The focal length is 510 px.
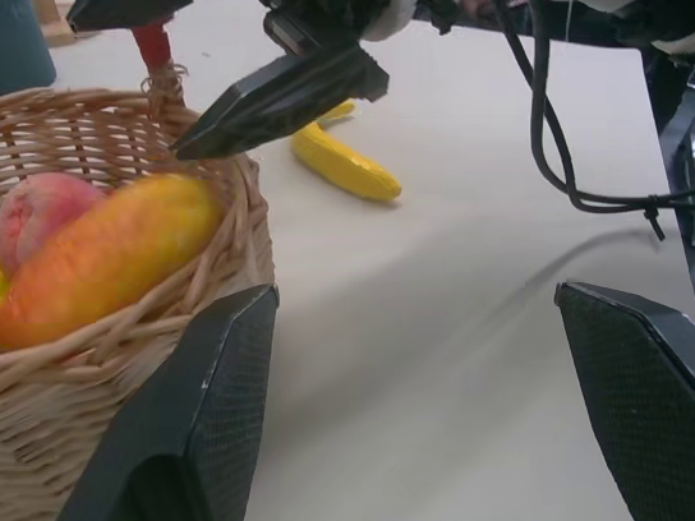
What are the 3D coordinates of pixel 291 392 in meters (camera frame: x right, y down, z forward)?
(-0.028, 0.068, 0.260)

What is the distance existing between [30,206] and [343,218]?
203 mm

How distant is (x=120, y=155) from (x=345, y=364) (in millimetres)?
178

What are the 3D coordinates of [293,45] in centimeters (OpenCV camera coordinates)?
(-1.9, -7.5, 17.7)

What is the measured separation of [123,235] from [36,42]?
45.1 cm

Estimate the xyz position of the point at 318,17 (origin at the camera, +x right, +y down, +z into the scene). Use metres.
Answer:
(-0.010, -0.086, 0.178)

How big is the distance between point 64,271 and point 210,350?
0.454 feet

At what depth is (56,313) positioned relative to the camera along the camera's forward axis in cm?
17.6

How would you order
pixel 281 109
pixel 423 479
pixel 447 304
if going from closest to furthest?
pixel 281 109 → pixel 423 479 → pixel 447 304

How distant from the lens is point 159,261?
7.51 inches

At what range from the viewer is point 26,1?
49.7 cm

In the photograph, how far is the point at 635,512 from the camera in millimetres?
73

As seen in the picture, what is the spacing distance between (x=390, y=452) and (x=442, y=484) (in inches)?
1.09

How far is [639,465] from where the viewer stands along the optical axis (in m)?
0.07

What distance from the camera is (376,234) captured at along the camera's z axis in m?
0.36

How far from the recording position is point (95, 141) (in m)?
0.29

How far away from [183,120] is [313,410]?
167mm

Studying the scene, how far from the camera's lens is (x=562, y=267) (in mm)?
337

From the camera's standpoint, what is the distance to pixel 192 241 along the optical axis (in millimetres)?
198

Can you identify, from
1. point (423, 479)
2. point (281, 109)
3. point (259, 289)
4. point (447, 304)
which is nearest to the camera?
point (259, 289)

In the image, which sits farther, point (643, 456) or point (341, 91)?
point (341, 91)

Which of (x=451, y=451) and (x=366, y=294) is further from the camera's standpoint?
(x=366, y=294)

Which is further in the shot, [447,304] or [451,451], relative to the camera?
[447,304]
